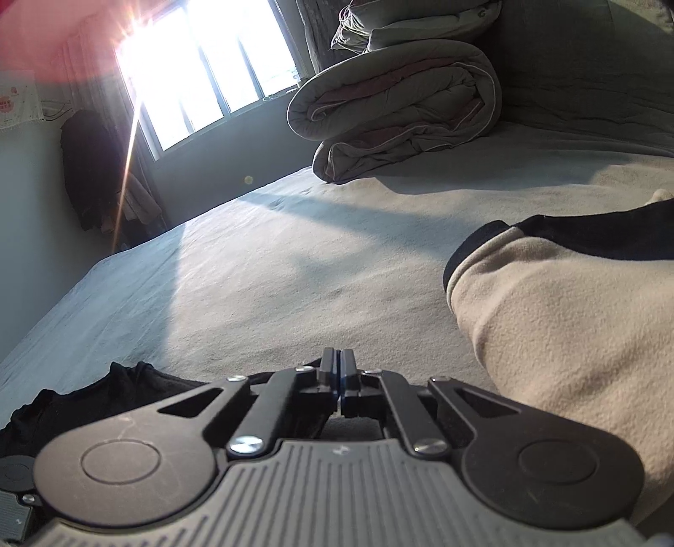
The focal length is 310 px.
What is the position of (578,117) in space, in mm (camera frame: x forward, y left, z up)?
(385, -438, 296)

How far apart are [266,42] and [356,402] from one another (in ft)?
8.592

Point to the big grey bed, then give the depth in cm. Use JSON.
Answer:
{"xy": [294, 273], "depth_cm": 32.9}

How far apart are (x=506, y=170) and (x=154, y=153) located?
8.508 feet

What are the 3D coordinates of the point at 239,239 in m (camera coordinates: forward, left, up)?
(0.574, 0.188, 0.077)

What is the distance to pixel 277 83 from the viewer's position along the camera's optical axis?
6.604 ft

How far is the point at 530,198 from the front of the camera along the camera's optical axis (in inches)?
10.43

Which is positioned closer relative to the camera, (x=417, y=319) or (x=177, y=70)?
(x=417, y=319)

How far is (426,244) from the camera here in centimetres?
27.3

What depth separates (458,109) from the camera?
600 millimetres

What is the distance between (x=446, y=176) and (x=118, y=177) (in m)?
2.368

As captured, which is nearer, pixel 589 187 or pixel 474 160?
pixel 589 187

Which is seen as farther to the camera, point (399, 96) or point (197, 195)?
point (197, 195)

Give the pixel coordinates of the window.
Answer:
(211, 84)

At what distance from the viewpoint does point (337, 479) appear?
0.048 m

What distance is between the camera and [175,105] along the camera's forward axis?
2.013 meters

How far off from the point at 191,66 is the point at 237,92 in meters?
0.500

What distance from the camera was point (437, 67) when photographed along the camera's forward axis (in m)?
0.565

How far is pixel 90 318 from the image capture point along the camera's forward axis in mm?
567
